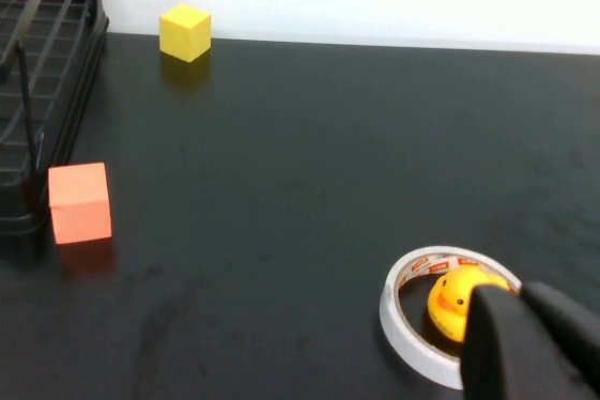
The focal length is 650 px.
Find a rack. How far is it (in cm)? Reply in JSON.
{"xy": [9, 47], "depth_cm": 36.5}
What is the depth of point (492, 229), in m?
0.491
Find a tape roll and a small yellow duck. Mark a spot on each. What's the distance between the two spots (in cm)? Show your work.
Tape roll: pixel (440, 367), depth ≈ 37.7 cm
Small yellow duck: pixel (451, 292), depth ≈ 39.8 cm
Difference across the image ≈ 4.1 cm
Depth difference = 39.8 − 37.7 = 2.1 cm
Straight-line distance = √(difference across the image² + depth difference²) = √(4.1² + 2.1²) = 4.6 cm
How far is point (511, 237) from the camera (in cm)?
48.6
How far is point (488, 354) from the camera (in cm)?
10.4
